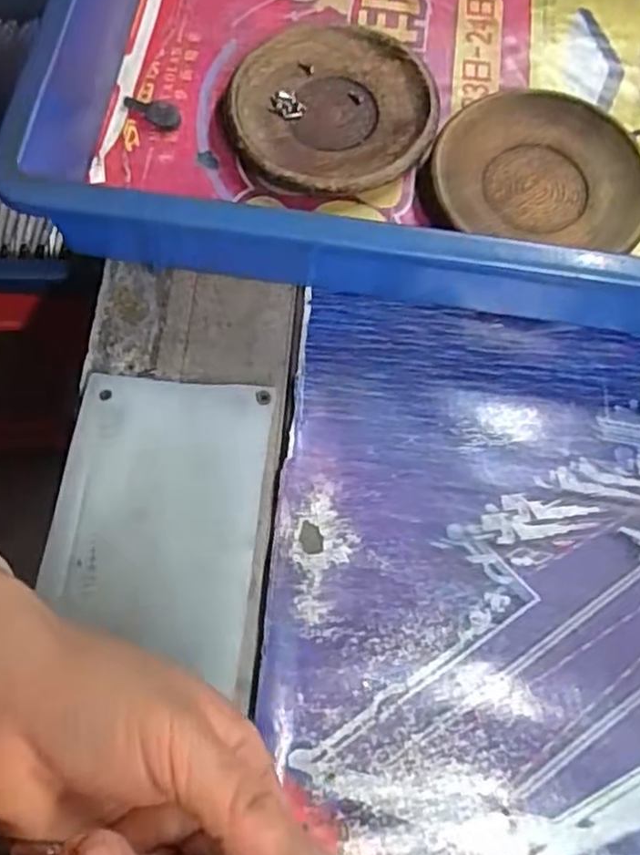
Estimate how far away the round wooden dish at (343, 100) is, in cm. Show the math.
Endpoints: (222, 111), (437, 111)
True span ~ 12.2 cm
Apparent span = 437 - 222 = 215 px
Focal length ~ 700 px
Depth = focal length * true span / apparent span = 700 * 12.2 / 215 = 39.7 cm
